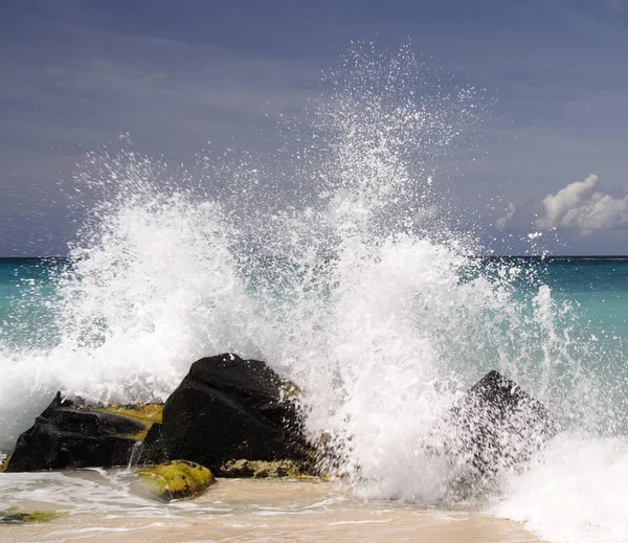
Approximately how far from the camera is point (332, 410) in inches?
254

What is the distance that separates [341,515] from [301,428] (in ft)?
4.85

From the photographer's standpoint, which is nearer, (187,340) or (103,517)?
(103,517)

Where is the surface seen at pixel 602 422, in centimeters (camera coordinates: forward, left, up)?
(749, -300, -157)

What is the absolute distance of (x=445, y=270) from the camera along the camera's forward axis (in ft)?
25.3

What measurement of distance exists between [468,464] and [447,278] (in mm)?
2582

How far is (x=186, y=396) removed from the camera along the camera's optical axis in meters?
6.18

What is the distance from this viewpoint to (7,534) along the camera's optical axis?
423cm

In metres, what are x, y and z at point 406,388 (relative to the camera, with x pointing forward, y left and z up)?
(6.17, -0.79, -1.00)

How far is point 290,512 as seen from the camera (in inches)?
196

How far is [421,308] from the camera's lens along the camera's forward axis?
24.2 ft

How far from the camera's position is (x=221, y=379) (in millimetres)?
6383

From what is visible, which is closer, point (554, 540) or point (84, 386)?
point (554, 540)

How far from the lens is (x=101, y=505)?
16.4 ft

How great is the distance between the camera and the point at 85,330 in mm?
10055

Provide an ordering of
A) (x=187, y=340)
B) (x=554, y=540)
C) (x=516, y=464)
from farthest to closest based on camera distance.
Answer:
(x=187, y=340) > (x=516, y=464) > (x=554, y=540)

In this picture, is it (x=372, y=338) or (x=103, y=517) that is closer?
(x=103, y=517)

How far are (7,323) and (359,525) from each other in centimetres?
1601

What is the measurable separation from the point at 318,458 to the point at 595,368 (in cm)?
660

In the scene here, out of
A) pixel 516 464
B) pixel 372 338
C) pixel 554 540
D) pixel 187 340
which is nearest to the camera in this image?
pixel 554 540

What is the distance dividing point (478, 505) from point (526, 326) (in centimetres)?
1181

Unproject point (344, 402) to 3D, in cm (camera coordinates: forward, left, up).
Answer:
(639, -27, -116)

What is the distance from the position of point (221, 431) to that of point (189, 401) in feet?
1.23
